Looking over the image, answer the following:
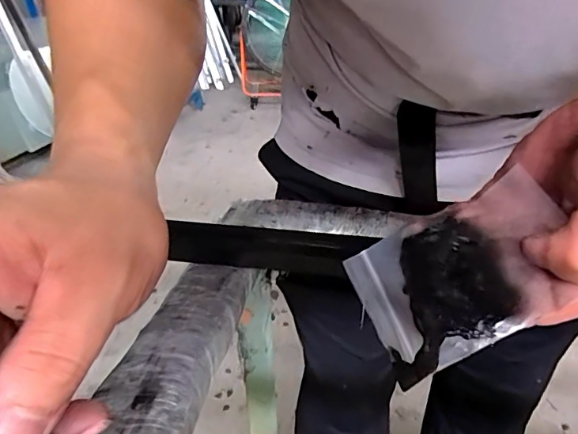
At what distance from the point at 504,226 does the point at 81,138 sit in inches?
8.06

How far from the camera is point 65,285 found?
16.2cm

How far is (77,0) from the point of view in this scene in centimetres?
28.7

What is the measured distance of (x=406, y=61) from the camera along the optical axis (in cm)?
27.5

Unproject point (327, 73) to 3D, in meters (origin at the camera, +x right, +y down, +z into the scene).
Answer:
(0.037, -0.136, 0.434)

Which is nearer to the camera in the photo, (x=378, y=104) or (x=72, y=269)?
(x=72, y=269)

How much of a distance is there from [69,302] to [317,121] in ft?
1.089

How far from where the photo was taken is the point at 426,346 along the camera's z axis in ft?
0.627

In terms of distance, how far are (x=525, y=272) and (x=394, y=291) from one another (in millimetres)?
58

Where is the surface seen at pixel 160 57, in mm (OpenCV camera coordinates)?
(-77, -97, 288)

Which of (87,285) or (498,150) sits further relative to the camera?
(498,150)

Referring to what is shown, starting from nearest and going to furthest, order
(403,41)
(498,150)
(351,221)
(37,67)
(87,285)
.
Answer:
(87,285), (403,41), (498,150), (351,221), (37,67)

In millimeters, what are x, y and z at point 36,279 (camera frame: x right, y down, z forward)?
(-87, 22, 167)

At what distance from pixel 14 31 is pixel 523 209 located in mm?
2775

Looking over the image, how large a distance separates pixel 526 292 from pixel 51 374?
0.180 metres

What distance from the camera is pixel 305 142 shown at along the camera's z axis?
1.548ft

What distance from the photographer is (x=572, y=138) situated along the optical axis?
0.696ft

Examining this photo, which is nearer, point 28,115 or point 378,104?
point 378,104

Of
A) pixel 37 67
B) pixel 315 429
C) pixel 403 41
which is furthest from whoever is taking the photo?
pixel 37 67

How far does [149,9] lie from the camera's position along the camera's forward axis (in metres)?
0.292

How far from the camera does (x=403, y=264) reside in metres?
0.216

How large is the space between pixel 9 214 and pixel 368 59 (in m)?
0.272

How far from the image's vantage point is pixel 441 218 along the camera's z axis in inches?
8.90
